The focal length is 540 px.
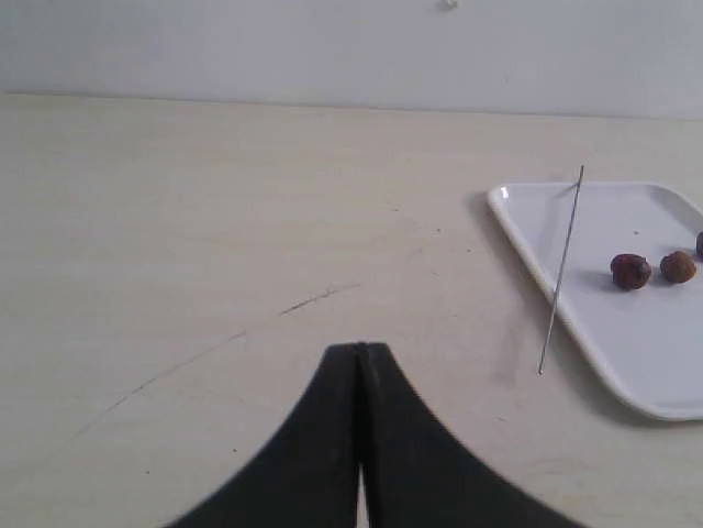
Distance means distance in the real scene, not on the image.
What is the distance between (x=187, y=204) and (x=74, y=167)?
5.03 inches

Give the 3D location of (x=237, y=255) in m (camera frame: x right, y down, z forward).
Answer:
(-0.087, 0.013, 0.420)

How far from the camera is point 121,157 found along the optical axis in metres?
0.534

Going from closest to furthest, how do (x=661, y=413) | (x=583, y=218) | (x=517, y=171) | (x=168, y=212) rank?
(x=661, y=413)
(x=168, y=212)
(x=583, y=218)
(x=517, y=171)

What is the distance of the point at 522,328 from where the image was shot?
1.230 ft

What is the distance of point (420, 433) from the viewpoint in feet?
0.261

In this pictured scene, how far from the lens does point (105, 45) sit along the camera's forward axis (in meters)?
0.618

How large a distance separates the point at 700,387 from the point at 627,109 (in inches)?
17.98

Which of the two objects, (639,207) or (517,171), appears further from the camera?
(517,171)

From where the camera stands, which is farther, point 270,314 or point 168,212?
point 168,212

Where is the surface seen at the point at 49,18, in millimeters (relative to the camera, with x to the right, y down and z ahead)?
(-327, -241, 596)

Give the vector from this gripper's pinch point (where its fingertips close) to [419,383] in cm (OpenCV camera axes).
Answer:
(4.1, 5.6, 21.1)

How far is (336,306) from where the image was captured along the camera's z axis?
381 mm

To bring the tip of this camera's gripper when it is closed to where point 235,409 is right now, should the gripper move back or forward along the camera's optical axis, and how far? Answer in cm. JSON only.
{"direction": "forward", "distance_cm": 18.9}

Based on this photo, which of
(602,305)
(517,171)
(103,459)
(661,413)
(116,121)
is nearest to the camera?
(103,459)

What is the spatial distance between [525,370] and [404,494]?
0.304 meters

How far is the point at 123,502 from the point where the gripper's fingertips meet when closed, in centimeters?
20.4

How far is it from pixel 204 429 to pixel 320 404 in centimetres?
23.4

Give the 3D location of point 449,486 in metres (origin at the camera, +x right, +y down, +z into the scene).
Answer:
(0.012, 0.030, 0.066)

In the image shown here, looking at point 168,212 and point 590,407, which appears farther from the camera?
point 168,212

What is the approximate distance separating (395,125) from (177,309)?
36.7 cm

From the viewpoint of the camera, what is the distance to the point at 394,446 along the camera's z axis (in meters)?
0.077

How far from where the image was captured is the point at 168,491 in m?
0.269

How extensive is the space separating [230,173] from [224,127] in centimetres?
10.8

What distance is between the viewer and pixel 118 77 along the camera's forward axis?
2.106ft

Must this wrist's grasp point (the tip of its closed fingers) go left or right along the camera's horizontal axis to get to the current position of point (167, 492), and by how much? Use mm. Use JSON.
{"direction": "left", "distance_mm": 91}

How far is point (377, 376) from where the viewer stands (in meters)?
0.098
